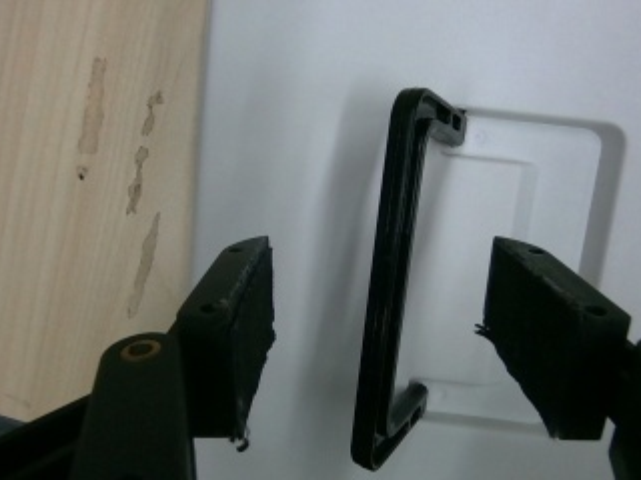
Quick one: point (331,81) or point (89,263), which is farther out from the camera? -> Point (89,263)
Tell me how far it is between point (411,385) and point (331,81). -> Around 4.4 inches
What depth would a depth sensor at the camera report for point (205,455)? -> Around 6.7 inches
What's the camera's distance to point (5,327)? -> Around 8.0 inches
